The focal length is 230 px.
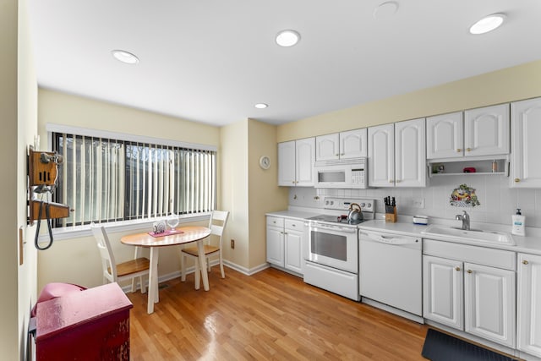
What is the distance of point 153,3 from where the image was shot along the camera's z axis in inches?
50.3

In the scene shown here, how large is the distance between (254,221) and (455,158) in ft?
8.61

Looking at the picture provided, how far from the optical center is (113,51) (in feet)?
5.69

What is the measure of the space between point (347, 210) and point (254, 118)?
6.57 ft

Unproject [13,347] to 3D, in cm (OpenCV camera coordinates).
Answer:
(-102, 66, 90)

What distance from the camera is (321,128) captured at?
338 cm

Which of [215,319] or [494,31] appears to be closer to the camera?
[494,31]

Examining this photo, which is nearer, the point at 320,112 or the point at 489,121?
the point at 489,121

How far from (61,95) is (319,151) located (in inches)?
126

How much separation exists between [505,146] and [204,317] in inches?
131

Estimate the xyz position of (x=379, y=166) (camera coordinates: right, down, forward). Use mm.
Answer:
(1346, -168, 2807)

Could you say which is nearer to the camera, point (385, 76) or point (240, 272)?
point (385, 76)

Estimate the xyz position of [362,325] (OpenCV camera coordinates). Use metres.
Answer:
(0.90, 1.43, 2.23)

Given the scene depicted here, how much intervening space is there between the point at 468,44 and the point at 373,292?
2.45m

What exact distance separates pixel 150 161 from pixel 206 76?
167 cm

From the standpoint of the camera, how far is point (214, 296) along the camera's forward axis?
2.80 m

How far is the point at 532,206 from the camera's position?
214cm

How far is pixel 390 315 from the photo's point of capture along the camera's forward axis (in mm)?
2404

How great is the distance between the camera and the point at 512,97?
2014 millimetres

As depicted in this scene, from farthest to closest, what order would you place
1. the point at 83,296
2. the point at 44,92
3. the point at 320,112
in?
the point at 320,112
the point at 44,92
the point at 83,296

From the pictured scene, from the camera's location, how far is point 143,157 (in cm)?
312

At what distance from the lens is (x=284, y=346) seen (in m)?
1.95

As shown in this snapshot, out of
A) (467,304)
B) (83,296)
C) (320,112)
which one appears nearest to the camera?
(83,296)
